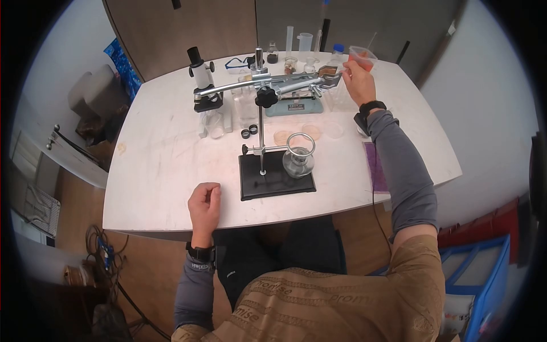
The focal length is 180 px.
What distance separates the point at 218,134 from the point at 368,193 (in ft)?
1.602

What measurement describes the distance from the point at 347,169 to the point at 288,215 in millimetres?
216

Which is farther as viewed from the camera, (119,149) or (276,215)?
(119,149)

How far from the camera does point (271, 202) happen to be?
1.463 ft

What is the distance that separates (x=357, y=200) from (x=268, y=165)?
0.273 metres

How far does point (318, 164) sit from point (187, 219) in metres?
0.391

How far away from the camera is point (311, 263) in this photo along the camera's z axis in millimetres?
553

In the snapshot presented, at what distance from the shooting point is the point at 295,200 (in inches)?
17.59

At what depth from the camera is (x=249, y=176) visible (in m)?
0.561

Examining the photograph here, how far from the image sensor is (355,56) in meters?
0.571

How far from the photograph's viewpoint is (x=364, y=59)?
22.91 inches

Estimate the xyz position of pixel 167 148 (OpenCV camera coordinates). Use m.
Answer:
(-0.376, -0.094, 0.510)

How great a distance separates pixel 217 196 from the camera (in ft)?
1.313

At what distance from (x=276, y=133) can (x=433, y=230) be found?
0.465 m

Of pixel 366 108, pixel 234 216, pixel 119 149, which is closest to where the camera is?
pixel 366 108

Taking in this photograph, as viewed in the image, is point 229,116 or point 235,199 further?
point 229,116

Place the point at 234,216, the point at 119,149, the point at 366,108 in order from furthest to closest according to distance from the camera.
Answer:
the point at 119,149 → the point at 234,216 → the point at 366,108

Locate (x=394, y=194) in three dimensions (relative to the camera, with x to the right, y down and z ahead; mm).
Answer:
(243, 38, 303)

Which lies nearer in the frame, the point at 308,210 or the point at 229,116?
the point at 308,210

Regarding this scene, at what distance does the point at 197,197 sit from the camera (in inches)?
14.77

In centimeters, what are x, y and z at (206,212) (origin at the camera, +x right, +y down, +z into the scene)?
(-15.7, 8.0, 36.4)

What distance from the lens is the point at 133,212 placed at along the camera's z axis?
1.377ft

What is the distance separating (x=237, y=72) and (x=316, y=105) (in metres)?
0.373
